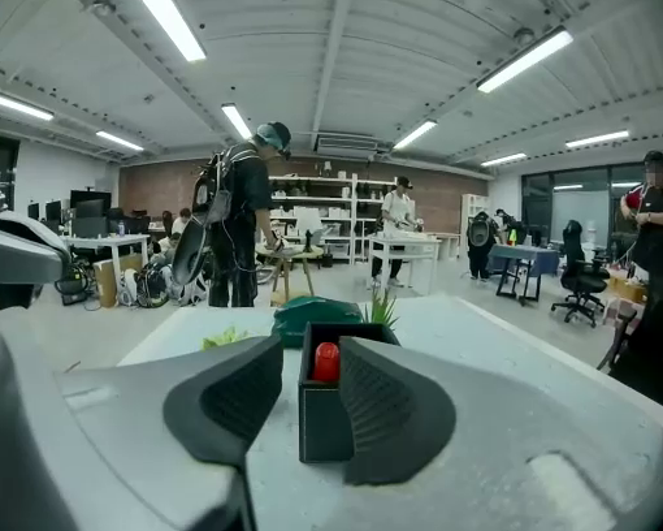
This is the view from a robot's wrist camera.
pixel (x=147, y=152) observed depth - 3.24 m
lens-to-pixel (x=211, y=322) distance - 0.38 m
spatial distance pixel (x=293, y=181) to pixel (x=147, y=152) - 4.03 m
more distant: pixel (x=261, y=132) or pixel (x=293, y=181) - pixel (x=293, y=181)
